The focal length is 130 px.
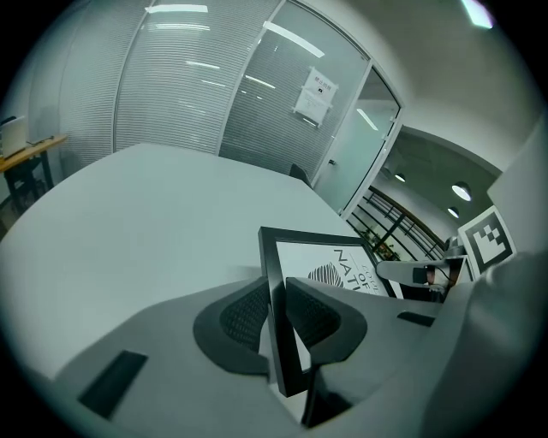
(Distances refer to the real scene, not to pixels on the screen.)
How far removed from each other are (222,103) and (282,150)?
69.2cm

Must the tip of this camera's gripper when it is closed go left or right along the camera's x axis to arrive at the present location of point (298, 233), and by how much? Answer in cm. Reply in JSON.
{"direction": "right", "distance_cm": 2.2}

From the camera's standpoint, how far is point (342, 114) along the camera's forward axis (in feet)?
3.515

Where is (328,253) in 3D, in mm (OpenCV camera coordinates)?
(71, 48, 160)

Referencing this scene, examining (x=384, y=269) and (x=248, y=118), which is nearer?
(x=384, y=269)

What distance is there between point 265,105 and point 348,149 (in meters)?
1.819

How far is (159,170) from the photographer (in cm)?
30.5

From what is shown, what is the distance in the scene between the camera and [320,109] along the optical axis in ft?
3.292

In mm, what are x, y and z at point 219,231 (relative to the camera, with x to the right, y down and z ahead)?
(-100, 26, 224)

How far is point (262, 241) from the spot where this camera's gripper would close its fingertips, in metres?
0.047

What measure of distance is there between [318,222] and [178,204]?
38.9cm

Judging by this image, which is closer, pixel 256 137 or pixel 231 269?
pixel 231 269

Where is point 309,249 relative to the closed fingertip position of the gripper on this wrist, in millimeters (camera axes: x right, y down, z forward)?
(36, -13, 47)

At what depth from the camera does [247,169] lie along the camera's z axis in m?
0.594

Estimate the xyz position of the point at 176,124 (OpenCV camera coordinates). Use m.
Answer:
(-0.800, -0.762, 0.772)

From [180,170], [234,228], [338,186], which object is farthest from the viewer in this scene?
[338,186]

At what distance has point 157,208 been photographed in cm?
20.0

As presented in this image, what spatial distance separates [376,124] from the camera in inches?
56.88

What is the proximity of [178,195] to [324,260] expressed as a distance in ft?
1.047

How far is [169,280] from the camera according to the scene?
0.406 feet

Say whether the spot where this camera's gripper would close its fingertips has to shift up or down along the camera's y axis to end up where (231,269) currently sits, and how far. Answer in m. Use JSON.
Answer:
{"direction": "down", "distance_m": 0.023}

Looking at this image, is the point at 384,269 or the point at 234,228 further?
the point at 234,228

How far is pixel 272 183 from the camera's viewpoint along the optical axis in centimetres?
55.8

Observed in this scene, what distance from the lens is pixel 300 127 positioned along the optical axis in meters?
1.089

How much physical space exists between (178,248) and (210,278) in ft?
0.222

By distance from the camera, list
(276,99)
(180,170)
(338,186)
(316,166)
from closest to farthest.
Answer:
1. (180,170)
2. (276,99)
3. (316,166)
4. (338,186)

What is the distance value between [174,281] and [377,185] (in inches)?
303.46
